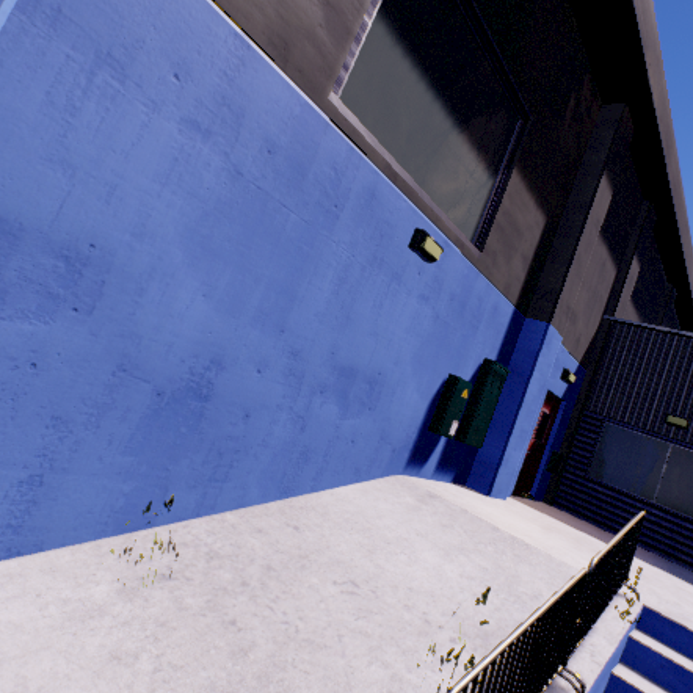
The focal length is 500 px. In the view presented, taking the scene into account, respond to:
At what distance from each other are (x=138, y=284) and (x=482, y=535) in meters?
4.97

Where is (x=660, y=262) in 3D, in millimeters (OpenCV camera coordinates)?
(10532, -2833, 15998)

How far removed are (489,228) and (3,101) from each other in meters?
6.68

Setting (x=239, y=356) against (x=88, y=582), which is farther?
(x=239, y=356)

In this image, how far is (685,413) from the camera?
1134 cm

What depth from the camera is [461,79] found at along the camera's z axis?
6750 millimetres

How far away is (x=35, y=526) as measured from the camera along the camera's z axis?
4190 millimetres

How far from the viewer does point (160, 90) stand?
12.9ft

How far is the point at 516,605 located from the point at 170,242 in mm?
4711

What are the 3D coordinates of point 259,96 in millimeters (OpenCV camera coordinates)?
(-786, -2312, 4526)

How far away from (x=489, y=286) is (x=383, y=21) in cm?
455

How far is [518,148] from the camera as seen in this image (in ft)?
26.9

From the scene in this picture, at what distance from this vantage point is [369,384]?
6793 mm

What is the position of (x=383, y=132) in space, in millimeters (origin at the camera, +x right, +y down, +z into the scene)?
(466, -2623, 5936)

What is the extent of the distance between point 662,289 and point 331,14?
1676 centimetres

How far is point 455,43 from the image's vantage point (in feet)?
21.2

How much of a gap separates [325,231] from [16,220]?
2.88 m

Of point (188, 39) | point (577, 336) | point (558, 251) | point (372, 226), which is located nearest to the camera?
point (188, 39)

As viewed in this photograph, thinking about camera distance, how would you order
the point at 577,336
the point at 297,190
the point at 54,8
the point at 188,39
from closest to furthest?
the point at 54,8, the point at 188,39, the point at 297,190, the point at 577,336

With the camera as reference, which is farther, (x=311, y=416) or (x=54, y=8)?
(x=311, y=416)

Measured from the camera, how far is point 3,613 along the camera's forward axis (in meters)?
3.59

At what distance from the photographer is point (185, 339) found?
4670 millimetres
